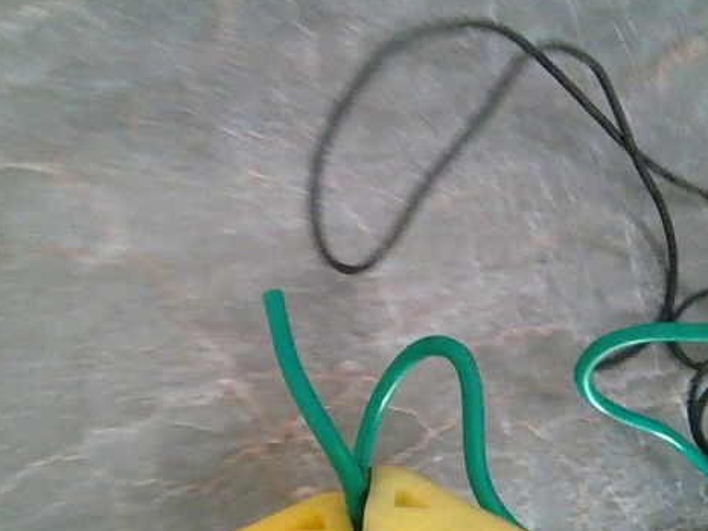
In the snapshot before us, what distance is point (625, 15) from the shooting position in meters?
0.142

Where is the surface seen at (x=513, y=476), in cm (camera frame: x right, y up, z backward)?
(3.5, -4.6, -12.9)

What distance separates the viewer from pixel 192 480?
0.398ft

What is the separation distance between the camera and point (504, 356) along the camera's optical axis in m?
0.131

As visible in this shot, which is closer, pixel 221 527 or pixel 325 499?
pixel 325 499

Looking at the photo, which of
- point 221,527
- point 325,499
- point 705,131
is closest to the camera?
point 325,499

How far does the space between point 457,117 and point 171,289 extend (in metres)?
0.073

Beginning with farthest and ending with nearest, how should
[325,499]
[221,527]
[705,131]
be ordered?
[705,131], [221,527], [325,499]

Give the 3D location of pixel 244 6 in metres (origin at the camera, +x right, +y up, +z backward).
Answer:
(-0.024, 0.056, -0.132)

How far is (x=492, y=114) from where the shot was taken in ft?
0.445

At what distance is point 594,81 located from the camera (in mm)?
139

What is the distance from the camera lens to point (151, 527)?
4.71 inches

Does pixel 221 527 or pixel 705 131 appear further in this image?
pixel 705 131

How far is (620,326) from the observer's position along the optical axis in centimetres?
13.5

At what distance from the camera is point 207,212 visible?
12.7 centimetres

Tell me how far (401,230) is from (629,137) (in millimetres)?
58

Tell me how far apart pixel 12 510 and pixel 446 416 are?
9.1 cm

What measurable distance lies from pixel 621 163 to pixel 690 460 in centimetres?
6.9

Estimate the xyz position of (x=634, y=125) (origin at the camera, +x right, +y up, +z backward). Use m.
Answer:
(0.065, 0.032, -0.139)

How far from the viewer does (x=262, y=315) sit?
0.126 meters

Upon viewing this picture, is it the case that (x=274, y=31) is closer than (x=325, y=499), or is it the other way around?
(x=325, y=499)

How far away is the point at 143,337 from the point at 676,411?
11.9 cm

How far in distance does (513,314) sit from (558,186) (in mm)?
31
